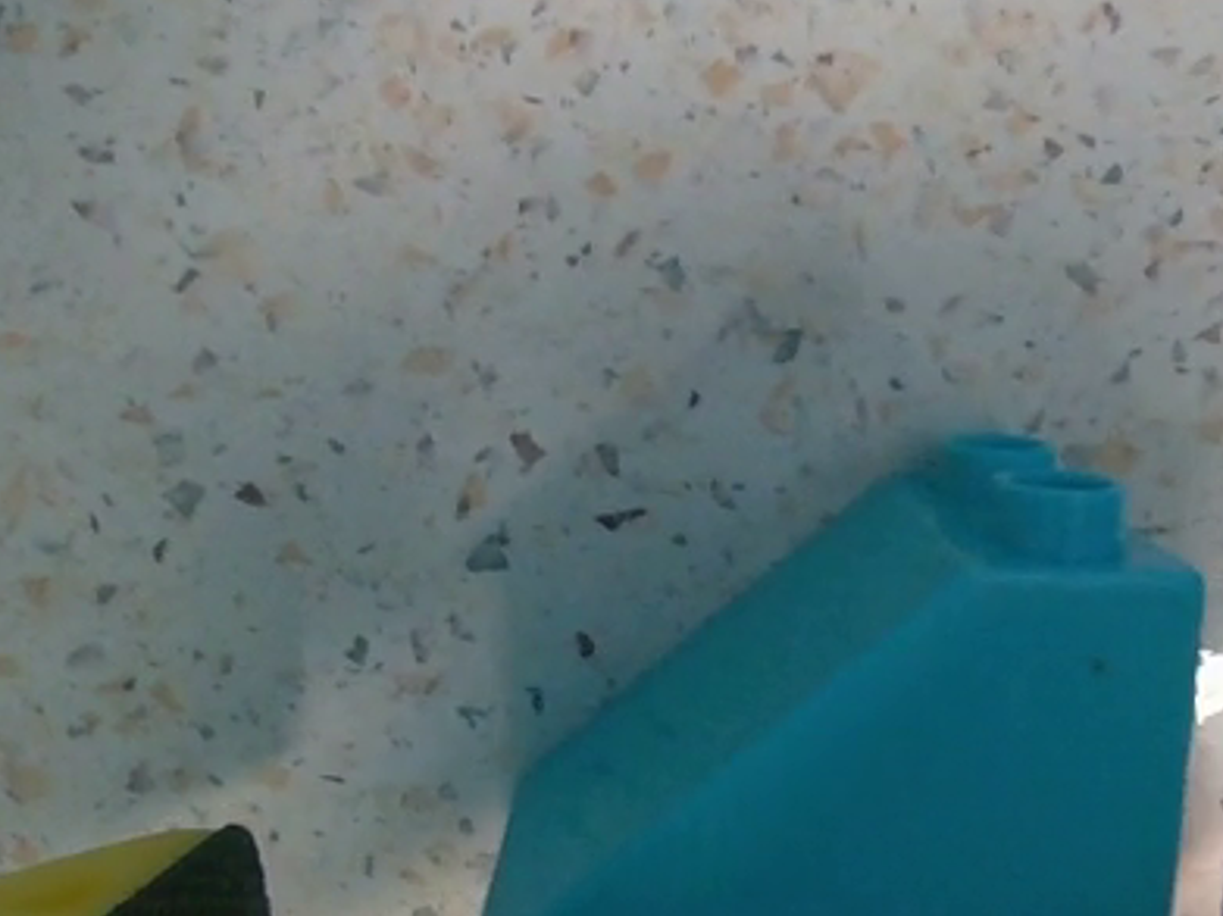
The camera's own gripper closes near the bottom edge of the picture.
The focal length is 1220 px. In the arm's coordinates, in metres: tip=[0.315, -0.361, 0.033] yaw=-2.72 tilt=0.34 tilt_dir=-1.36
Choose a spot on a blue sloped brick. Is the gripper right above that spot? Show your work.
Blue sloped brick: at (842, 830)
Going straight down, the gripper lands at: (748, 898)
Gap right in the image ≈ 0.005 m
Gap up in the image ≈ 0.011 m
Image right, in the arm's axes = (cos(yaw), sin(yaw)) = (cos(-2.72), sin(-2.72)) = (-0.912, -0.409)
Image up, in the arm's axes = (-sin(yaw), cos(yaw)) = (0.409, -0.912)
Move = gap right × image right + gap up × image up = 0.005 × (-0.912, -0.409) + 0.011 × (0.409, -0.912) = (0.000, -0.012) m
Target = tip + move = (0.315, -0.361) + (0.000, -0.012) = (0.315, -0.373) m
Length of the move = √(0.000² + (-0.012)²) = 0.012 m
Lined up (within 0.02 m)? 0.012 < 0.02, so yes
